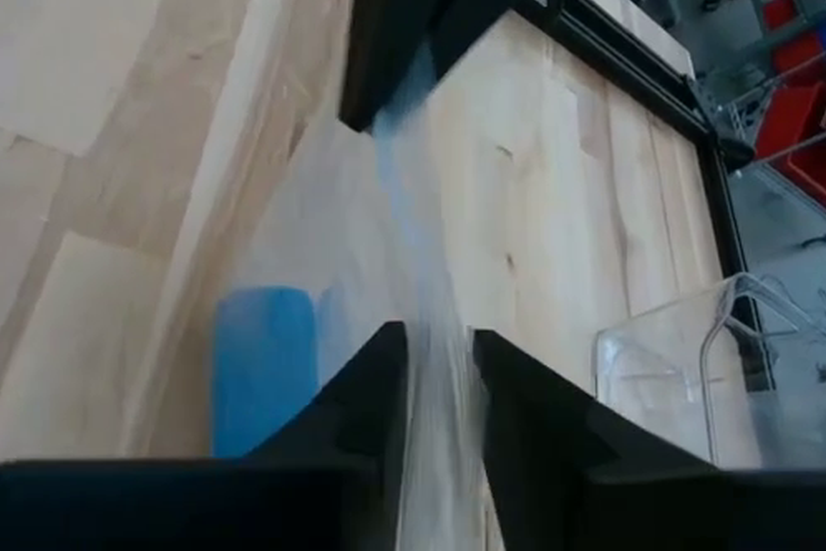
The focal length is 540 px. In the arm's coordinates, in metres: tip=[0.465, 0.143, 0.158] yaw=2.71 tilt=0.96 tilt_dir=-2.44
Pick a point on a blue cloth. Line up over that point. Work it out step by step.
Blue cloth: pixel (246, 407)
Going straight down, the gripper lands at: (230, 441)
Gap right in the image: about 0.003 m
Gap up in the image: about 0.012 m
Image right, in the arm's axes = (cos(yaw), sin(yaw)) = (cos(2.71), sin(2.71)) = (-0.908, 0.418)
Image up, in the arm's axes = (-sin(yaw), cos(yaw)) = (-0.418, -0.908)
Move = gap right * image right + gap up * image up = 0.003 * (-0.908, 0.418) + 0.012 * (-0.418, -0.908) = (-0.008, -0.010) m
Goal = tip + move = (0.465, 0.143) + (-0.008, -0.010) = (0.457, 0.133) m
Length of the move = sqrt((-0.008)^2 + (-0.010)^2) = 0.013 m
Lined up before moving (within 0.02 m)? 0.013 < 0.02, so yes
